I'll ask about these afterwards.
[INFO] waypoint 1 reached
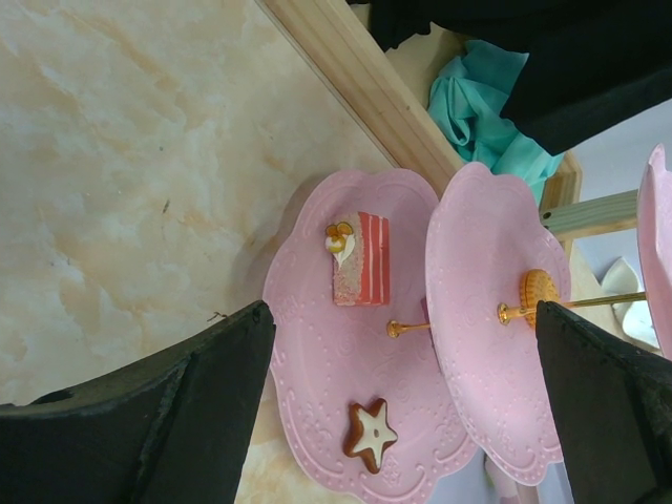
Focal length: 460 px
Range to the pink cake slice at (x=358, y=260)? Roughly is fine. 31 cm
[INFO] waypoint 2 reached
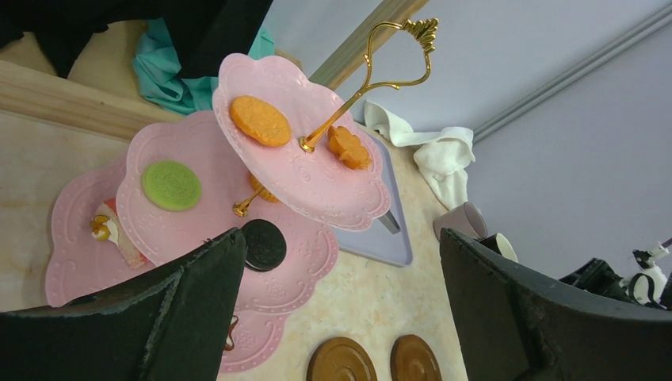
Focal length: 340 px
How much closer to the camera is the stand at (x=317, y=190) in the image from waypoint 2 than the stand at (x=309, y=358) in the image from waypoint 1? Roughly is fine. 7 cm
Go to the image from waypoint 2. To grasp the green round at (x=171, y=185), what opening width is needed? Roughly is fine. 5 cm
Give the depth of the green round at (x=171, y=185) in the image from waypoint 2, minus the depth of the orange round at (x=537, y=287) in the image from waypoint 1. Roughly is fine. -6 cm
